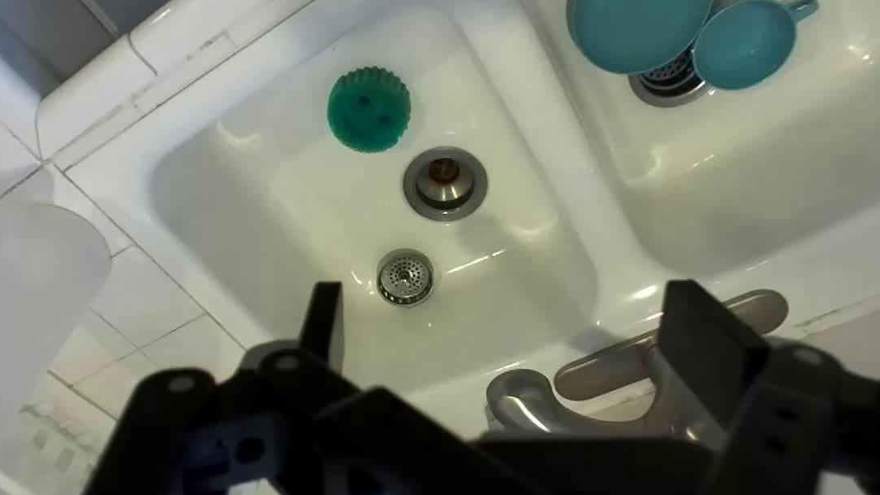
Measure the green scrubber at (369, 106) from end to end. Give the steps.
Physical size ~ 10.1 cm
Edges: (369, 67), (369, 152)
Size in pixels = 152 - 67 = 85 px
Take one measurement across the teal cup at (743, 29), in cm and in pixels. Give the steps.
Physical size ~ 9.7 cm
Edges: (711, 10), (789, 56)
Size in pixels = sqrt((789 - 711)**2 + (56 - 10)**2) = 91 px
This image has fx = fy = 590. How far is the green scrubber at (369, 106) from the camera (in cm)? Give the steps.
Distance = focal length * physical size / size in pixels = 590 * 10.1 / 85 = 70.1 cm
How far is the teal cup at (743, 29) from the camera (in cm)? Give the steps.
Distance = focal length * physical size / size in pixels = 590 * 9.7 / 91 = 62.9 cm
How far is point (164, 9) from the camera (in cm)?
49.7
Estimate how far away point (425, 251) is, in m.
0.847
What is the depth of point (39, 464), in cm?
72.9
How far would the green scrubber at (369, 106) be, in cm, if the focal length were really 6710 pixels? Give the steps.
Distance = focal length * physical size / size in pixels = 6710 * 10.1 / 85 = 797.3 cm
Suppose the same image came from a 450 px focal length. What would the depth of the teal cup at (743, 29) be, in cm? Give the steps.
Distance = focal length * physical size / size in pixels = 450 * 9.7 / 91 = 48.0 cm
